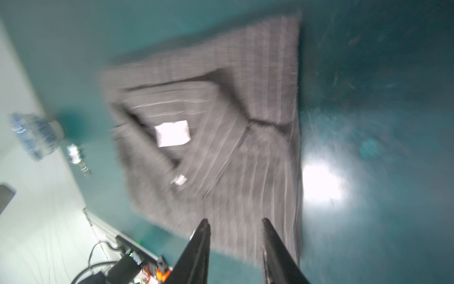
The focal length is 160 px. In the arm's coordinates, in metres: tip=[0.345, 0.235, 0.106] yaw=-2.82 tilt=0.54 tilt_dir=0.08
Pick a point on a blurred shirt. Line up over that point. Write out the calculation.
Blurred shirt: pixel (221, 147)
Going straight down, the gripper lands at: (264, 175)
Error right in the picture ≈ -0.046 m
Error up in the picture ≈ 0.017 m
Picture right, in the arm's axes = (cos(yaw), sin(yaw)) = (cos(-2.82), sin(-2.82)) = (-0.949, -0.316)
Picture up, in the arm's axes = (-sin(yaw), cos(yaw)) = (0.316, -0.949)
Move = error right × picture right + error up × picture up = -0.046 × (-0.949, -0.316) + 0.017 × (0.316, -0.949) = (0.049, -0.002) m
Goal = tip + move = (0.345, 0.235) + (0.049, -0.002) = (0.394, 0.233) m
Distance to move = √(0.049² + (-0.002)²) = 0.049 m
Lined up before the move (within 0.02 m)? 0.049 ≥ 0.02, so no
